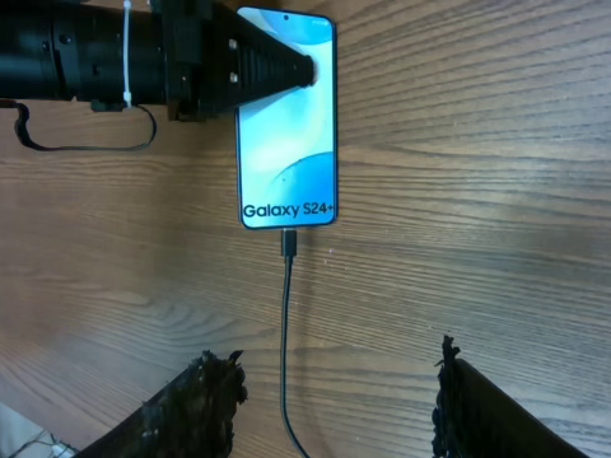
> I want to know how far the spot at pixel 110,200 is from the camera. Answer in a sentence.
The spot at pixel 110,200 appears at a camera distance of 51.4 centimetres.
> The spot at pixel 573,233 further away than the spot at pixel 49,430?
no
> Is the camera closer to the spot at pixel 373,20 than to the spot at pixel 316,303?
yes
